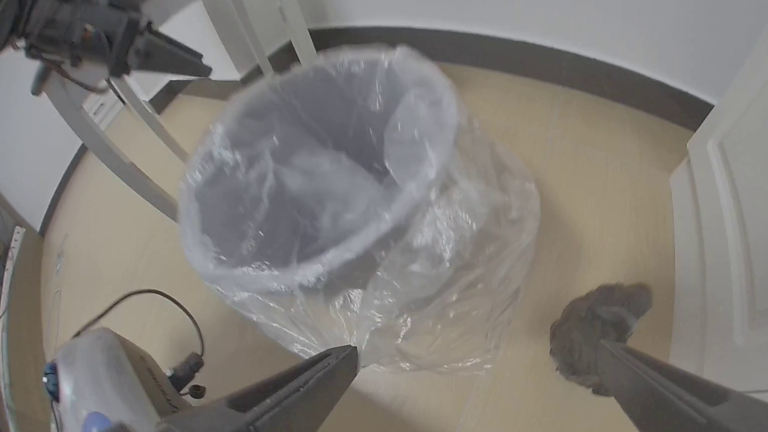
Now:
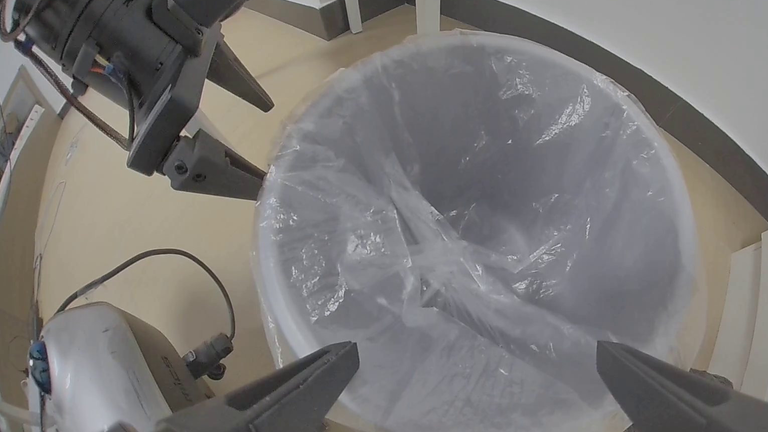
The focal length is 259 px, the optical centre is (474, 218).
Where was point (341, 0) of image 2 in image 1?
[256, 66]
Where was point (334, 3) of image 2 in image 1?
[250, 71]
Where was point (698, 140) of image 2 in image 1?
[602, 85]
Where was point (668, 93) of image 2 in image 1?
[555, 52]
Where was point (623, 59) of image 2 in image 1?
[505, 38]
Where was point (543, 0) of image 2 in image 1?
[420, 13]
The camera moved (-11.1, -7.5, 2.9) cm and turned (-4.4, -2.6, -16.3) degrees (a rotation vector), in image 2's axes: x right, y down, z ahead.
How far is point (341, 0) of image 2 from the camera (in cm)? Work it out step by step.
Match in image 1: (256, 66)
Lens distortion: too large to triangulate
Estimated depth ≈ 47.7 cm
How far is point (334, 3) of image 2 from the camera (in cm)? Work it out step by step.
Match in image 1: (250, 71)
Lens distortion: too large to triangulate
Estimated depth ≈ 47.1 cm
